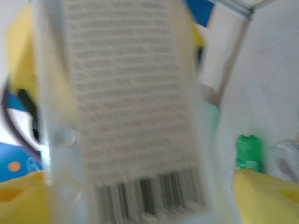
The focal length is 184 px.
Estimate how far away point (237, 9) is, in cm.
72.7
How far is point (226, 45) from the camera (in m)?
0.76
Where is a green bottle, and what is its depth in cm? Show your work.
Position in the image: (247, 151)
Edge pixels: (237, 154), (262, 153)
Apparent span = √((262 - 237)² + (154 - 153)²) = 25 px
True span ≈ 6.2 cm
Depth = focal length × true span / apparent span = 184 × 6.2 / 25 = 45.6 cm
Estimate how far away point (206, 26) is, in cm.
72.5
